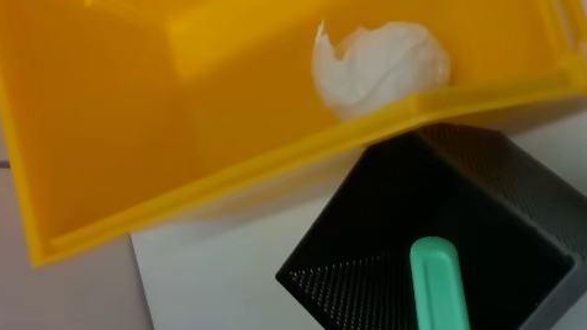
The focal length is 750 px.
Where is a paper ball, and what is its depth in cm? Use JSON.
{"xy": [381, 64], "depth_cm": 29.5}
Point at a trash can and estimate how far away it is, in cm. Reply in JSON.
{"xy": [93, 110], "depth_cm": 34.9}
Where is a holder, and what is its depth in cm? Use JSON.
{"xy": [523, 221], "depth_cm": 21.3}
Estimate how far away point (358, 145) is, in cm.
23.2
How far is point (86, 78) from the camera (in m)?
0.351
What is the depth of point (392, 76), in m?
0.293
